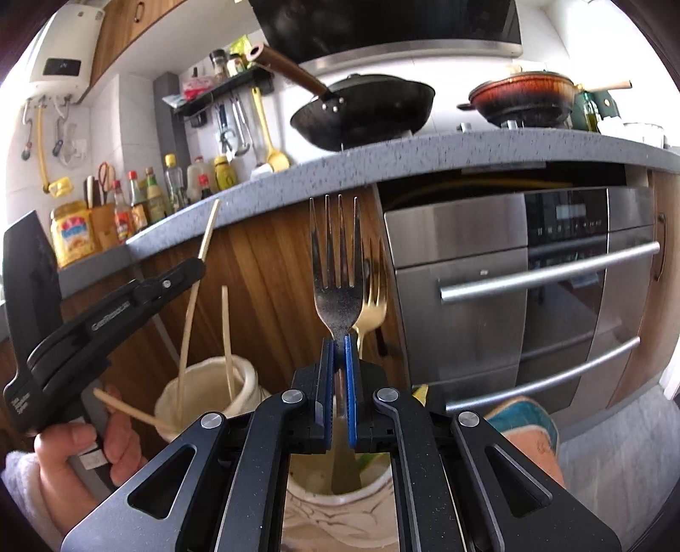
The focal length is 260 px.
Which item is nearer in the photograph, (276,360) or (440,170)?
(440,170)

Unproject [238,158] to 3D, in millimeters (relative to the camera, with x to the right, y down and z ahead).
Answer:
(-368, -443, 825)

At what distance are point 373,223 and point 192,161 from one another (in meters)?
0.941

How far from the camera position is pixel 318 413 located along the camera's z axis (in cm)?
7.6

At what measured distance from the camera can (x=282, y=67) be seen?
10.80 inches

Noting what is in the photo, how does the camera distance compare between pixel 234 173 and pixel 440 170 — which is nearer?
pixel 440 170

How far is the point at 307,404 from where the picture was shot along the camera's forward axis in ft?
0.263

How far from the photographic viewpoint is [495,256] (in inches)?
12.15

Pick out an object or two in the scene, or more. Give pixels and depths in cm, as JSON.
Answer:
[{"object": "steel fork", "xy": [338, 303], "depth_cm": 12.9}]

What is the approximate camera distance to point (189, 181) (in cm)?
72.9

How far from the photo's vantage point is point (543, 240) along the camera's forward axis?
0.940ft

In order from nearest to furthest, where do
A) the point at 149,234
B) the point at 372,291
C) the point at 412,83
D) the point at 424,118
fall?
1. the point at 372,291
2. the point at 149,234
3. the point at 412,83
4. the point at 424,118

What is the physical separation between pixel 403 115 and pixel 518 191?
0.303 m

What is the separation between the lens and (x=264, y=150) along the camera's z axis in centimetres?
80.7

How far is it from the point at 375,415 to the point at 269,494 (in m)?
0.043

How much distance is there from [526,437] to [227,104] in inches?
44.77

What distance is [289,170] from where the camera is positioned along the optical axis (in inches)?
11.18

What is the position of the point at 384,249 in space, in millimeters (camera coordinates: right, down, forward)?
(56, -41, 331)
